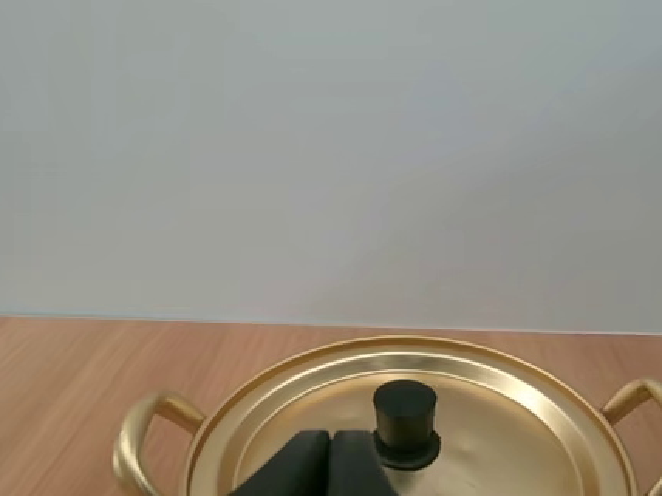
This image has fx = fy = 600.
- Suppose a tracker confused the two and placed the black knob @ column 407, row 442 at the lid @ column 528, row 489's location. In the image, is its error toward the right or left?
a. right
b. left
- a. right
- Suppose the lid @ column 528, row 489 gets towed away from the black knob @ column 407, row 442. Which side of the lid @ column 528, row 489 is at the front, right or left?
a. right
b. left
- a. right
